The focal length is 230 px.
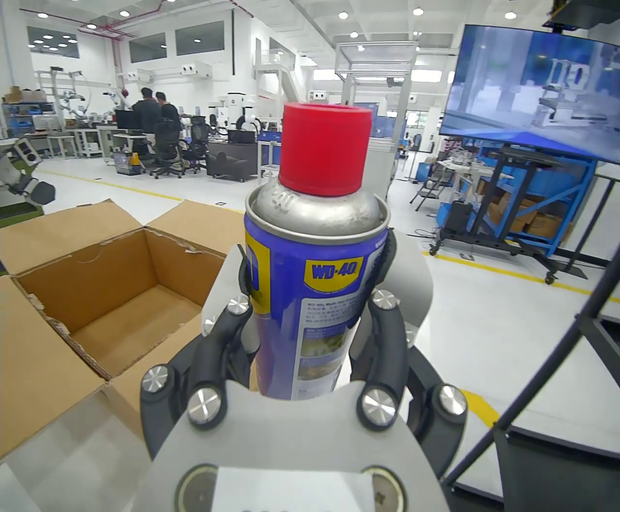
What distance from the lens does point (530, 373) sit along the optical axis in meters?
1.123

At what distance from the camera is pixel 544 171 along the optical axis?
2149 millimetres

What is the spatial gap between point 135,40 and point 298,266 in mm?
8473

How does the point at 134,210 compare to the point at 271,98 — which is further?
the point at 271,98

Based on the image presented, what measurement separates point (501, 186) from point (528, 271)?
36.80 inches

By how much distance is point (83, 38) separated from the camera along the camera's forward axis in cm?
472.7

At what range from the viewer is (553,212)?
2297mm

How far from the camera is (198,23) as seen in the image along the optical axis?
4.924 m

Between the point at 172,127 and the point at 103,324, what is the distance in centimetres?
437.5

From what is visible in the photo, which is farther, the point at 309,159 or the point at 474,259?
the point at 474,259

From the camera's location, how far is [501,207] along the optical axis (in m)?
2.385

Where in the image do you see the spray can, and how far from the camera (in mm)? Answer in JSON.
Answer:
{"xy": [313, 290], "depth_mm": 90}

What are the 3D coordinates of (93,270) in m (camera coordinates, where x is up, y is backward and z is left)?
(-0.048, -0.411, 0.402)

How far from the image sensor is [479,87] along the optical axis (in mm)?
1811

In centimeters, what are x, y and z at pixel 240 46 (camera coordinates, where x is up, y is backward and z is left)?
(450.1, -498.3, 149.1)

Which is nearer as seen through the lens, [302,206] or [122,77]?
[302,206]

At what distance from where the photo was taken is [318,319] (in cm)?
9.7

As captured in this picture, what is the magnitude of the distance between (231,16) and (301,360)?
7148mm
